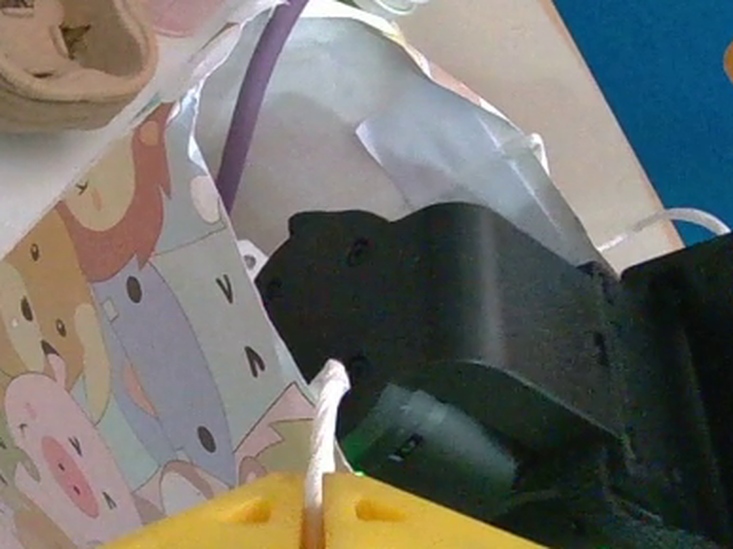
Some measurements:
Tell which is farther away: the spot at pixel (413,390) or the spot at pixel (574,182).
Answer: The spot at pixel (574,182)
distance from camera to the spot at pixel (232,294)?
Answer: About 14.4 cm
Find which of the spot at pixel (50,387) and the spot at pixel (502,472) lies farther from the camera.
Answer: The spot at pixel (50,387)
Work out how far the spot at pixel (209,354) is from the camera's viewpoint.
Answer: About 15.5 cm
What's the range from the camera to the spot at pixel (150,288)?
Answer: About 15.9 cm
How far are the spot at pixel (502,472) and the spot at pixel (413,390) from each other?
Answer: About 3.5 cm
